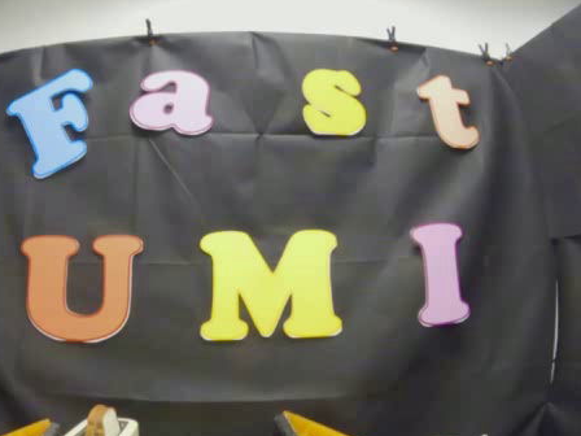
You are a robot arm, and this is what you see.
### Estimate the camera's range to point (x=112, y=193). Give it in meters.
0.947m

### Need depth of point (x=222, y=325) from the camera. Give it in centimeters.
89.3cm

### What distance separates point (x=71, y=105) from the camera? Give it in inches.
40.0in

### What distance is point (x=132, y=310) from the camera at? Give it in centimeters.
85.6cm

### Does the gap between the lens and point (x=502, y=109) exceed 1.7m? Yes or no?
no

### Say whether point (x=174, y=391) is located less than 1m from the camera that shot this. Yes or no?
yes

